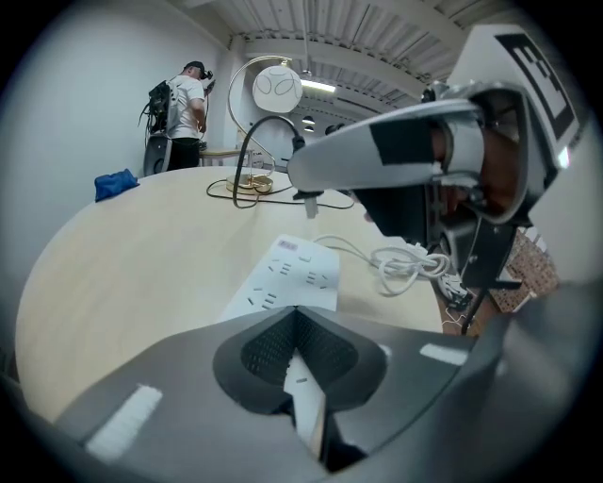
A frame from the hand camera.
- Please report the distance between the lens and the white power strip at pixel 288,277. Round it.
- 13 cm
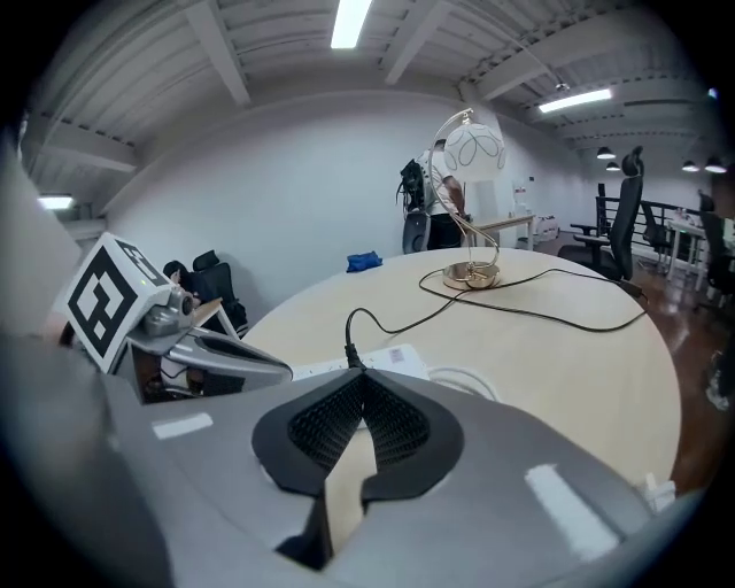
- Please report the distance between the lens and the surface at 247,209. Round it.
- 143 cm
